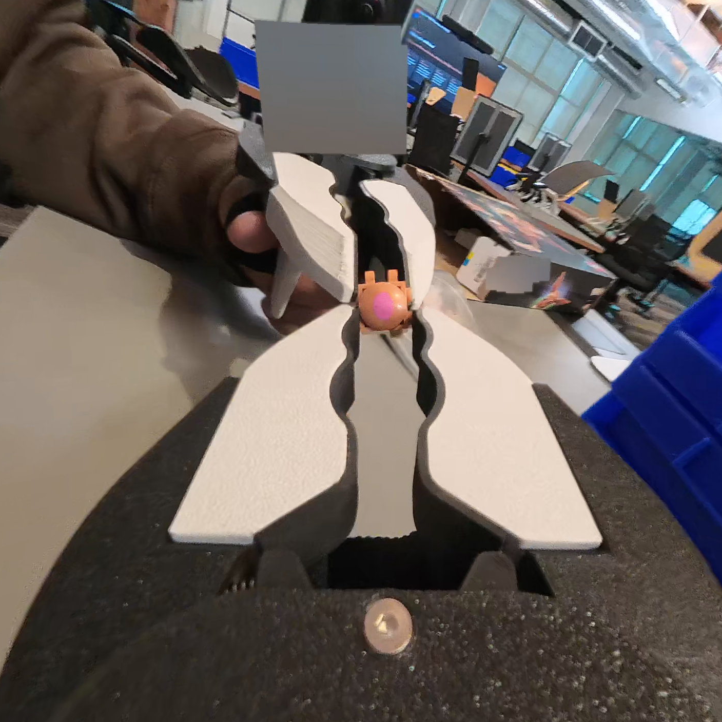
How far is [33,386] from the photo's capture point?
19.0cm

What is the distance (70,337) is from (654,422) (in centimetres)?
31.1

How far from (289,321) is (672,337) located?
0.717 ft

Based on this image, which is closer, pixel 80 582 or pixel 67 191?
pixel 80 582

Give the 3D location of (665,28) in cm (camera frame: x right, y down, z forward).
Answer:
(365.1, -399.4, 445.3)

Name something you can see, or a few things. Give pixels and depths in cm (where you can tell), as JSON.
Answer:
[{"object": "grey table", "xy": [28, 352], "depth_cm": 20.2}, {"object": "printed box", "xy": [524, 229]}]

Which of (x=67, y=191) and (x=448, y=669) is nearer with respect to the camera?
(x=448, y=669)

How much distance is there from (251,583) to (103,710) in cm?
2.3

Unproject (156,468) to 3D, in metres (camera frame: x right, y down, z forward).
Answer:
(-0.035, 0.018, 0.077)

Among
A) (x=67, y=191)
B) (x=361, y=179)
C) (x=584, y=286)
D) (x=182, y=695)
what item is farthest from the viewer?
(x=584, y=286)

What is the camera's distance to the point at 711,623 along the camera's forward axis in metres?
0.05

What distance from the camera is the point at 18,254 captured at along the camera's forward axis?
24.8 centimetres

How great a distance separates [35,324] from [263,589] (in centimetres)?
22.1

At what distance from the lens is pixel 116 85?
273mm

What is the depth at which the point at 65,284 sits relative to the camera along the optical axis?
24.4 centimetres

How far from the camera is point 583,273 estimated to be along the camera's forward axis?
1.832 feet

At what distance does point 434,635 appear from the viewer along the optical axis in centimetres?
5.1

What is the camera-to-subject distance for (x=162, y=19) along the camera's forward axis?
2334mm
